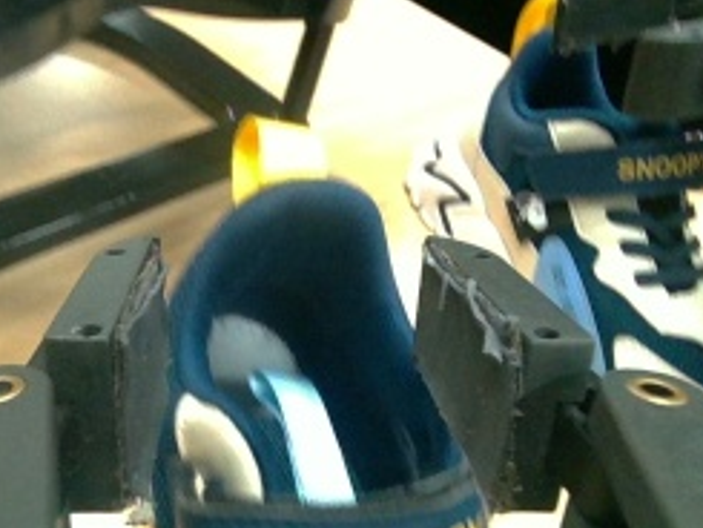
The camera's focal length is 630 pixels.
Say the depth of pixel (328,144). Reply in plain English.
The z-distance from the camera to pixel (328,144) is 38.1 cm.
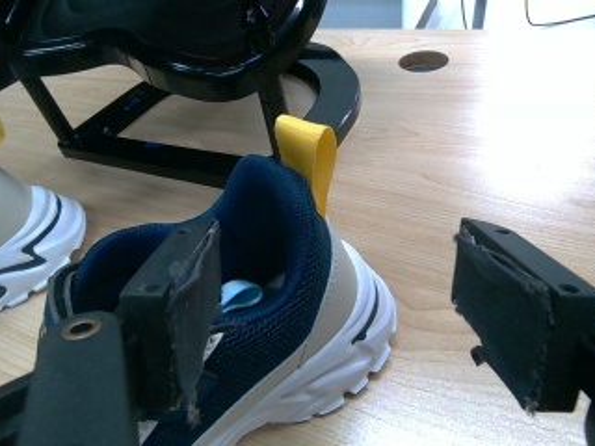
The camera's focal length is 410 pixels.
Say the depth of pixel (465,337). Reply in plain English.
The z-distance from the camera to pixel (465,337) is 19.9 cm.
